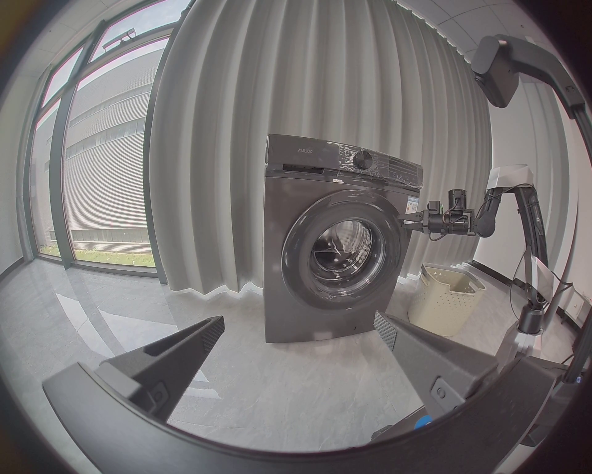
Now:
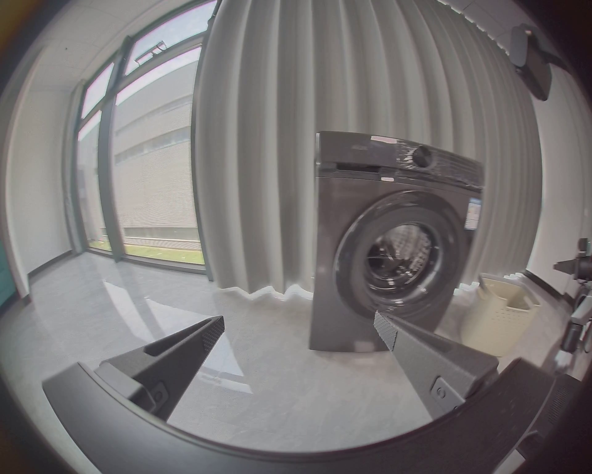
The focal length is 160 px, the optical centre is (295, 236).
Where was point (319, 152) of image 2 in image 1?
[267, 153]
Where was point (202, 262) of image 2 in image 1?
[153, 265]
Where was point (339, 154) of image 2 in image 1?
[285, 156]
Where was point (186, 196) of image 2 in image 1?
[136, 194]
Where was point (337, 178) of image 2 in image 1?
[283, 178]
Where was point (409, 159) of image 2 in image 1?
[350, 162]
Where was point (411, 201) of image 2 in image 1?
[352, 199]
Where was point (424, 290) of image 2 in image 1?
[367, 280]
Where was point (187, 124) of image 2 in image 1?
[143, 116]
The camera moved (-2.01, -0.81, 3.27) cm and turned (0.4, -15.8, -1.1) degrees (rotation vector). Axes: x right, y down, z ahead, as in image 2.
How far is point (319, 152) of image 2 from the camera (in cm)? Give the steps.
Match in image 1: (267, 153)
Lens distortion: too large to triangulate
Depth by eye ≈ 38.1 cm
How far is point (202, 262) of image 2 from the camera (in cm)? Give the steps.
Match in image 1: (153, 265)
Lens distortion: too large to triangulate
Depth by eye ≈ 132.2 cm
